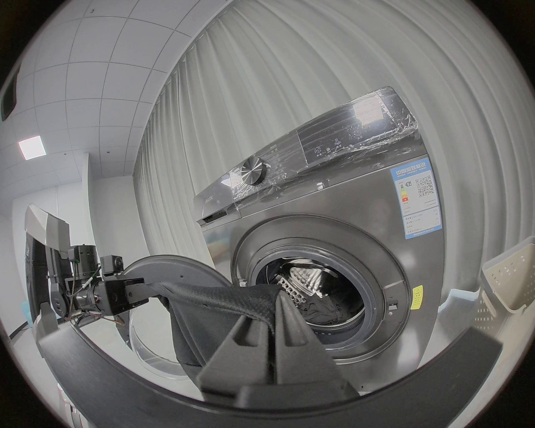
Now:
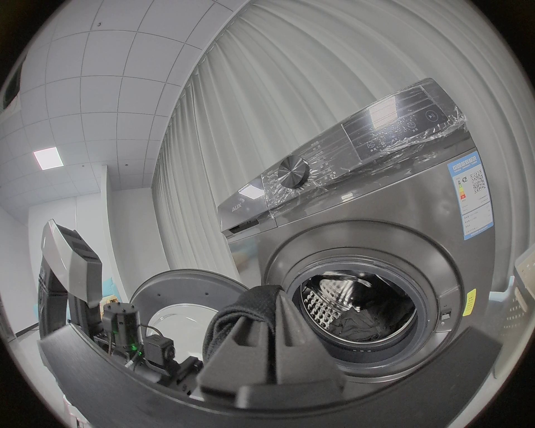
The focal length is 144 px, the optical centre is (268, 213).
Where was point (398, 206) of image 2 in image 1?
[339, 204]
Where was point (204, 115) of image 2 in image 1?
[188, 104]
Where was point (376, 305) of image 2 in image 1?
[339, 293]
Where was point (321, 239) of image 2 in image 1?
[277, 229]
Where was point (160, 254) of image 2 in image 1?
[141, 241]
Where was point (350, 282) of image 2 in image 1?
[319, 270]
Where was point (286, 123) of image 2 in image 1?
[266, 117]
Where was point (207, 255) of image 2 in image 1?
[188, 244]
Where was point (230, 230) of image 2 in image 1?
[204, 219]
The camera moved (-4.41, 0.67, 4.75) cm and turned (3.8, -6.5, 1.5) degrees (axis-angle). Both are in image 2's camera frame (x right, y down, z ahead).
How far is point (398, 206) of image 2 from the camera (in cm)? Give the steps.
Match in image 1: (339, 204)
Lens distortion: too large to triangulate
Depth by eye ≈ 16.4 cm
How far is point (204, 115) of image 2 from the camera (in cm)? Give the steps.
Match in image 1: (188, 104)
Lens distortion: too large to triangulate
Depth by eye ≈ 115.8 cm
